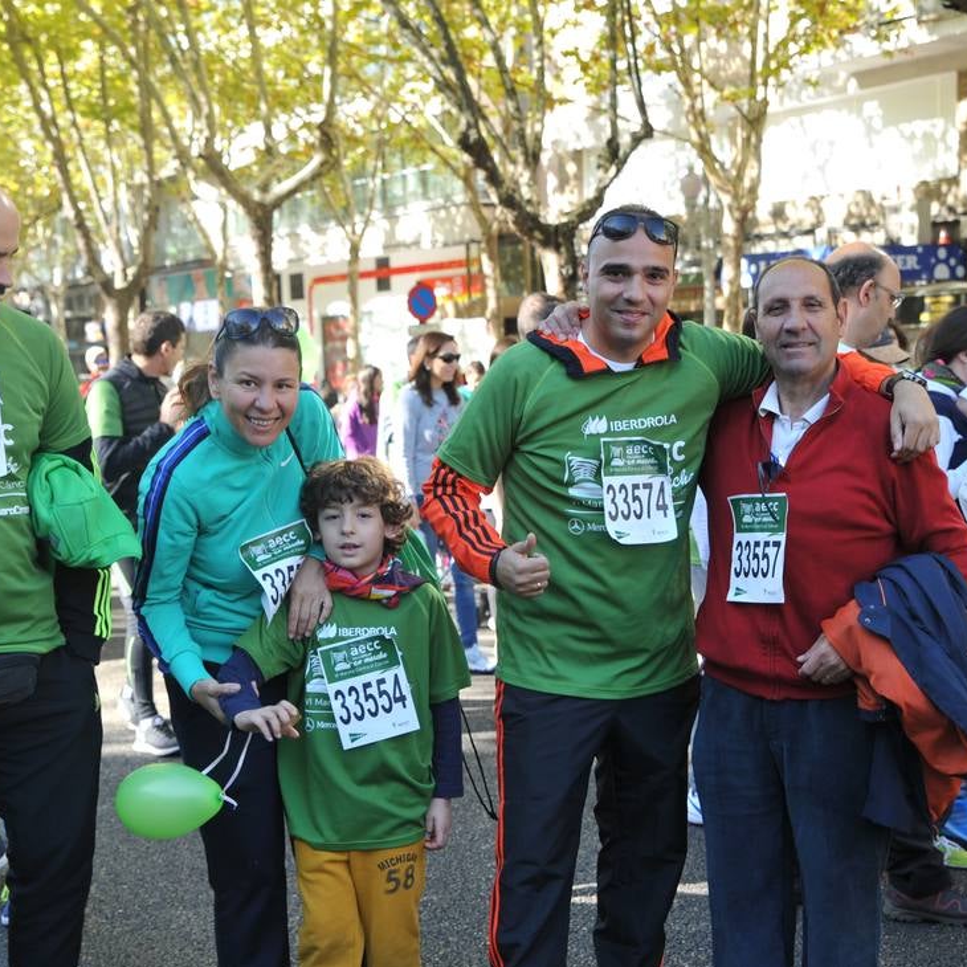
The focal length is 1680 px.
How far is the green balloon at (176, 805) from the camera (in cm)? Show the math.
Opposite edges: (113, 800), (225, 800)
Actual span ≈ 25.3 cm
Span in pixels = 225 − 113 = 112 px
Depth = focal length × actual span / span in pixels = 1680 × 25.3 / 112 = 379.5 cm
